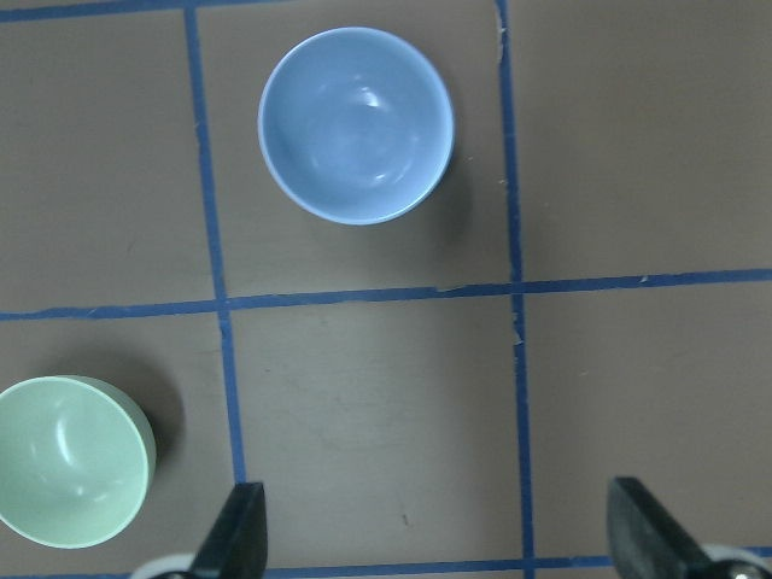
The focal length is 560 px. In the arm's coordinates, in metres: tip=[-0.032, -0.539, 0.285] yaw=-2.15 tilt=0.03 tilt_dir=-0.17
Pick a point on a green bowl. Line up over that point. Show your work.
Green bowl: pixel (76, 439)
Where the gripper would land: (412, 330)
Offset right in the picture ≈ -0.281 m
Offset up in the picture ≈ -0.085 m
Picture right, in the arm's axes = (cos(yaw), sin(yaw)) = (cos(-2.15), sin(-2.15)) = (-0.547, -0.837)
Picture up, in the arm's axes = (-sin(yaw), cos(yaw)) = (0.837, -0.547)
Move = offset right · picture right + offset up · picture up = -0.281 · (-0.547, -0.837) + (-0.085) · (0.837, -0.547) = (0.083, 0.282) m
Goal = tip + move = (-0.032, -0.539) + (0.083, 0.282) = (0.051, -0.257) m
Length of the move = √(0.083² + 0.282²) = 0.294 m
Lined up before moving (within 0.02 m)? 0.294 ≥ 0.02, so no
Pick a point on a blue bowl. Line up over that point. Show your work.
Blue bowl: pixel (355, 117)
Where the gripper would land: (412, 330)
Offset right in the picture ≈ -0.040 m
Offset up in the picture ≈ 0.169 m
Picture right, in the arm's axes = (cos(yaw), sin(yaw)) = (cos(-2.15), sin(-2.15)) = (-0.547, -0.837)
Picture up, in the arm's axes = (-sin(yaw), cos(yaw)) = (0.837, -0.547)
Move = offset right · picture right + offset up · picture up = -0.040 · (-0.547, -0.837) + 0.169 · (0.837, -0.547) = (0.163, -0.059) m
Goal = tip + move = (-0.032, -0.539) + (0.163, -0.059) = (0.131, -0.598) m
Length of the move = √(0.163² + (-0.059)²) = 0.173 m
Lined up before moving (within 0.02 m)? 0.173 ≥ 0.02, so no
